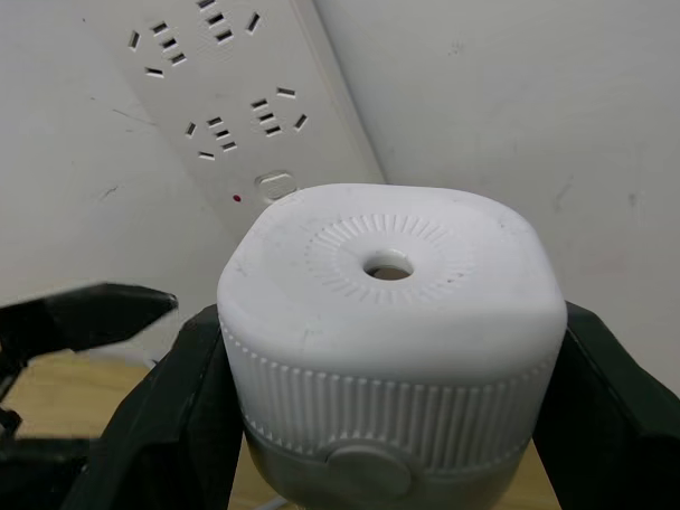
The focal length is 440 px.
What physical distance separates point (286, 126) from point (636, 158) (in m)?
0.154

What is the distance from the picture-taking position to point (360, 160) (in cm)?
19.5

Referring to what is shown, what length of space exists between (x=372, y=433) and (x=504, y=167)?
17.8 centimetres

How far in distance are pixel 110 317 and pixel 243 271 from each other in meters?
0.132

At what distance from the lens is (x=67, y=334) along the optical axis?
178 mm

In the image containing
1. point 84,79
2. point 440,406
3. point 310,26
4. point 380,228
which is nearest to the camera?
point 440,406

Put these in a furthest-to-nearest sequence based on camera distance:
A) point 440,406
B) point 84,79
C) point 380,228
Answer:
point 84,79 → point 380,228 → point 440,406

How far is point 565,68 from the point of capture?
0.175 m

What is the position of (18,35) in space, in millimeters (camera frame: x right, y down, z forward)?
(-168, -115, 226)

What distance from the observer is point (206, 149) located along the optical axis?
200mm

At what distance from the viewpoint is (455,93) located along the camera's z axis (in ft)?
0.635

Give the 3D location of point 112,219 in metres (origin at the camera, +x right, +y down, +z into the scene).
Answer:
(-0.164, -0.025, 0.311)

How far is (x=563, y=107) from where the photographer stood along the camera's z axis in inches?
7.25

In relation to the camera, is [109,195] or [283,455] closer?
[283,455]

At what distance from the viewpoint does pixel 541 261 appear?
7.6 centimetres

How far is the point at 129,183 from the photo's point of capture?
0.284 metres

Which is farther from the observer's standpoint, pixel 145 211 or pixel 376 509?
pixel 145 211

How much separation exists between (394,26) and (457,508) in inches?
6.91

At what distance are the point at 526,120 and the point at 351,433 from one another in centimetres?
17.5

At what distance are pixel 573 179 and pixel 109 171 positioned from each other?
27.1 centimetres

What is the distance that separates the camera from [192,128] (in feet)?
0.650

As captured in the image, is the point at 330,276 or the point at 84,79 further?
the point at 84,79

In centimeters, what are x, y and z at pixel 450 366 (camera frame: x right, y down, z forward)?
(1.5, 1.5, 5.9)
